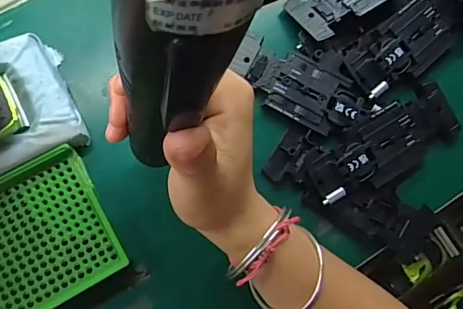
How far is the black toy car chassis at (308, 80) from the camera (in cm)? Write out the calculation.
Edge pixels: (239, 48), (368, 117)
Actual size ≈ 11.0 cm
Apparent size = √((368 - 239)² + (117 - 48)²) = 146 px
Focal length ≈ 430 px
Depth = focal length × actual size / apparent size = 430 × 11.0 / 146 = 32.4 cm
